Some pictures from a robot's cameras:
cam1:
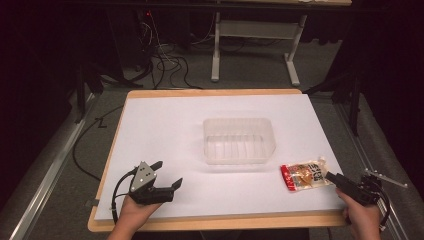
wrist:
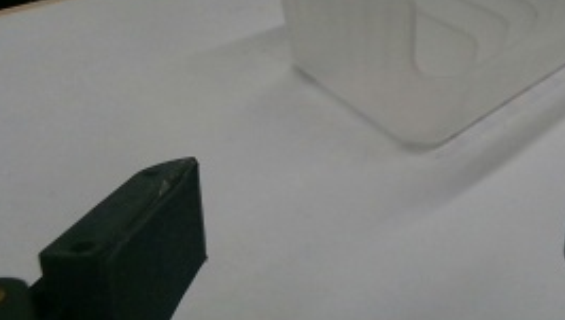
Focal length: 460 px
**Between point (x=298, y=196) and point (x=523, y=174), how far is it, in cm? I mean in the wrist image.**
About 11.9 centimetres

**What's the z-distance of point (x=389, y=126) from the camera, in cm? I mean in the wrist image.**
About 25.5 centimetres

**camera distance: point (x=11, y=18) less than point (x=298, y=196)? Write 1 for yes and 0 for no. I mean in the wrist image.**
0

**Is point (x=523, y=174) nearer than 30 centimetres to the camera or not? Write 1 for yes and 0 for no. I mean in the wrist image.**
1

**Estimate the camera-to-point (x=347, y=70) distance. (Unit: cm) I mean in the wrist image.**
About 26.1 centimetres

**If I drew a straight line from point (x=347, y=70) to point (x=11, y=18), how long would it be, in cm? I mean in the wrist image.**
About 29.7 centimetres

